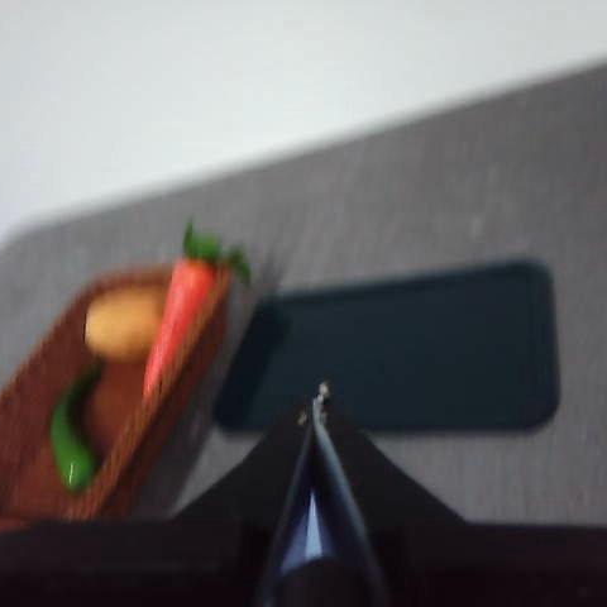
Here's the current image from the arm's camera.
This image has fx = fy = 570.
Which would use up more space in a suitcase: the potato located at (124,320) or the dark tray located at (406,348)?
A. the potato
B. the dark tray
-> B
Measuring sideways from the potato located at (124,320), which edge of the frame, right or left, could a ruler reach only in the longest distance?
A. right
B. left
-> A
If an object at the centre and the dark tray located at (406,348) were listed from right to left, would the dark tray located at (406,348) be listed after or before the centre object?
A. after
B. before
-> B
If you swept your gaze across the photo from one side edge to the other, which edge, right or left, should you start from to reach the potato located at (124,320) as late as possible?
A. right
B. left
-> A
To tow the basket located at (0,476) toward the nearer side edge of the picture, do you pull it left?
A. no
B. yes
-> B
